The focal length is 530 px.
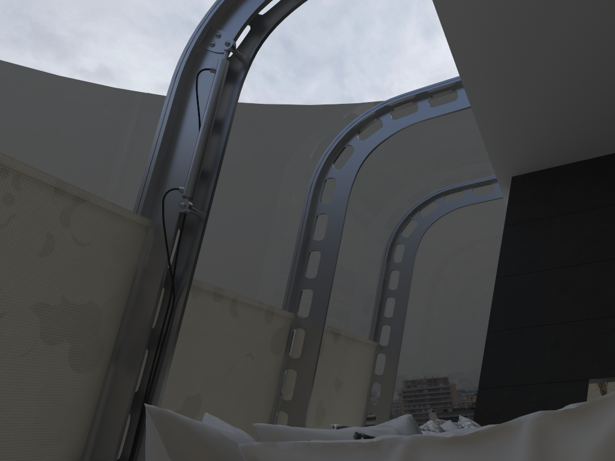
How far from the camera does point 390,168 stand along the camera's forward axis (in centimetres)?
494

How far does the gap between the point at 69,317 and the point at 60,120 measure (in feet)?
2.69

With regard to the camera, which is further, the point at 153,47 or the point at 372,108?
the point at 372,108

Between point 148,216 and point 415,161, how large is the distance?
3.02 metres

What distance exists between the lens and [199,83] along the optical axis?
2.76 meters

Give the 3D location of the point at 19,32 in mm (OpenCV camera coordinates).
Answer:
(-1097, -754, 2028)

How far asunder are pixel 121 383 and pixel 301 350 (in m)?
1.65

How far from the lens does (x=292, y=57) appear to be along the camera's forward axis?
3.35 m

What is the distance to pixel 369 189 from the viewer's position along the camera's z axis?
4.95 metres

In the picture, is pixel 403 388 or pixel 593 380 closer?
pixel 593 380

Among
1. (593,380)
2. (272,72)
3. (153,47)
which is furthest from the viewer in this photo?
(593,380)

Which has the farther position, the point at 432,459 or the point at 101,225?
the point at 101,225

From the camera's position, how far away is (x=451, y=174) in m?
5.35

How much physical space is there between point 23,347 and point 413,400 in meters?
4.04

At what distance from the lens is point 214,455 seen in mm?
879

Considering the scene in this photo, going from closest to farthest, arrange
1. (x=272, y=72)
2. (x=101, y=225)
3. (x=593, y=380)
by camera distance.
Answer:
1. (x=101, y=225)
2. (x=272, y=72)
3. (x=593, y=380)

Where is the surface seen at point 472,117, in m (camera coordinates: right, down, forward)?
(1.36, -0.93, 4.38)

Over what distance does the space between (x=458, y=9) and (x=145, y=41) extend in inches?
62.3

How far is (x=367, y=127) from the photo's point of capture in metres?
4.24

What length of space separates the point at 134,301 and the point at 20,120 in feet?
3.06

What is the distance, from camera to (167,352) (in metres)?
2.45

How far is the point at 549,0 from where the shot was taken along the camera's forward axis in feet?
8.91

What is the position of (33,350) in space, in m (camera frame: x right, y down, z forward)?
(-1.08, 0.48, 2.10)
